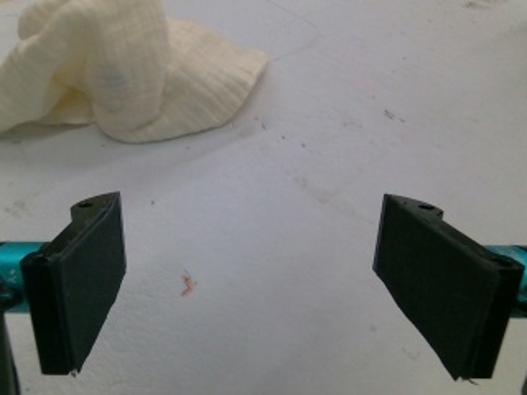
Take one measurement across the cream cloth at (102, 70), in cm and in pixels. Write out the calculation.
Actual span ≈ 15.5 cm
Edge pixels: (0, 67), (258, 75)
Apparent span = √((258 − 0)² + (75 − 67)²) = 258 px
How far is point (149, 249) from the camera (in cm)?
18.5
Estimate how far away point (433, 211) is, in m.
0.09
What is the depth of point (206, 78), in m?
0.23
